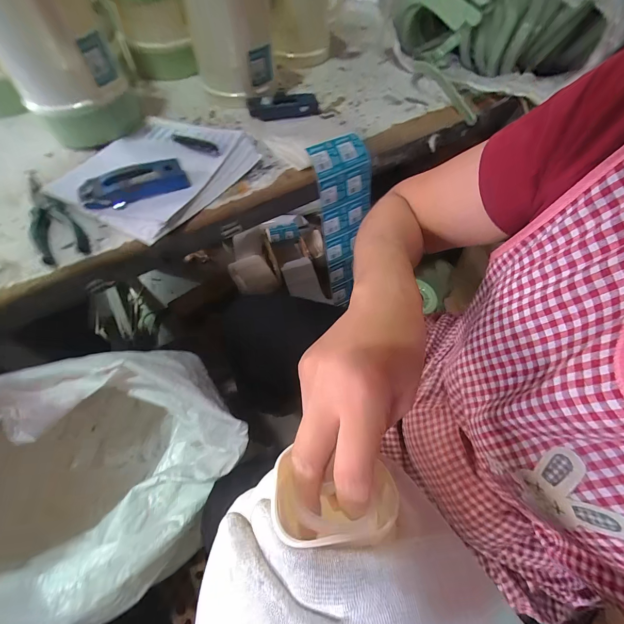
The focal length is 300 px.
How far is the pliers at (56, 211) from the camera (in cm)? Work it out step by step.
Edges: (30, 171), (89, 254)
Real span across the view ≈ 14.1 cm
Apparent span = √((89 − 30)² + (254 − 171)²) = 102 px
Depth = focal length × real span ÷ apparent span = 300 × 14.1 ÷ 102 = 41.5 cm
